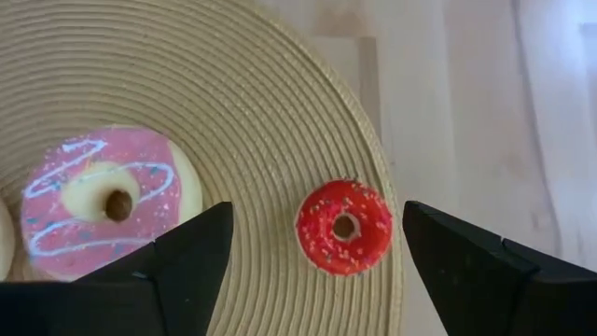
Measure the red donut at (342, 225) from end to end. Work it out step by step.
Real size ≈ 4.7 cm
Opposite edges: (304, 252), (385, 202)
Apparent size = √((385 - 304)² + (252 - 202)²) = 95 px
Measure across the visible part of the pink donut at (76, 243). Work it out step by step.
Real size ≈ 7.5 cm
Opposite edges: (23, 233), (175, 157)
Apparent size = √((175 - 23)² + (233 - 157)²) = 170 px
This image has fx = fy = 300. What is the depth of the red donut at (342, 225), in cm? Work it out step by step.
Distance = focal length · real size / apparent size = 300 · 4.7 / 95 = 14.8 cm
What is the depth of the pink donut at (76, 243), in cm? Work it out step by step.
Distance = focal length · real size / apparent size = 300 · 7.5 / 170 = 13.2 cm
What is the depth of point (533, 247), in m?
0.171
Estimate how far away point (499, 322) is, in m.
0.068
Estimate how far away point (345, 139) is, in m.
0.174
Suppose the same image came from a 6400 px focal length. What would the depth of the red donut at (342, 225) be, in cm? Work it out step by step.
Distance = focal length · real size / apparent size = 6400 · 4.7 / 95 = 316.6 cm
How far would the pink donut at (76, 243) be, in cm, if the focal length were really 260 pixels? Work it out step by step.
Distance = focal length · real size / apparent size = 260 · 7.5 / 170 = 11.5 cm
